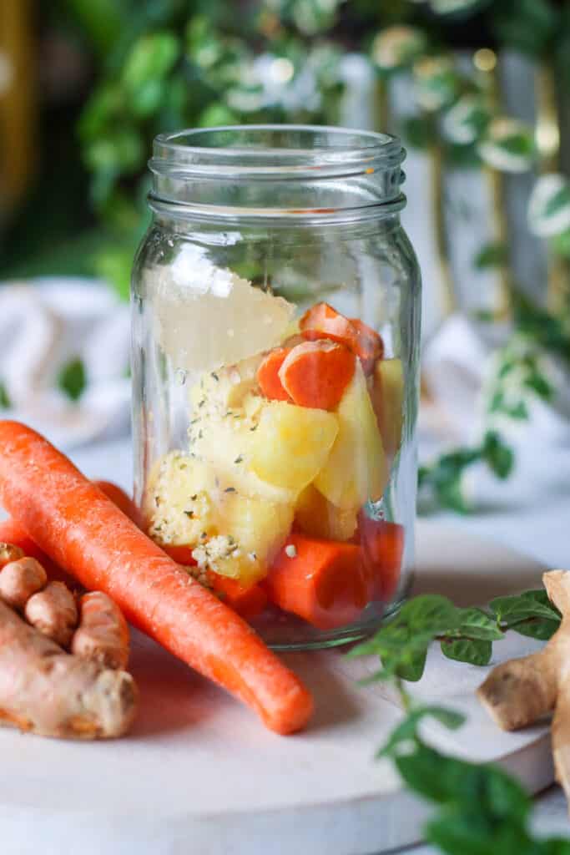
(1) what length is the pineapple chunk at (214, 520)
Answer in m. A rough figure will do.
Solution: 0.05 metres
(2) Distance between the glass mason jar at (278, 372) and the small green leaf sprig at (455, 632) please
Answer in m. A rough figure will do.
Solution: 0.10 metres
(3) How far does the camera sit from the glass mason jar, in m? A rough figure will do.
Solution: 0.60 metres
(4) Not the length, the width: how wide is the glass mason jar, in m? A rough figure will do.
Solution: 0.09 metres
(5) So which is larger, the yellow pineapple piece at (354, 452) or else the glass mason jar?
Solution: The glass mason jar
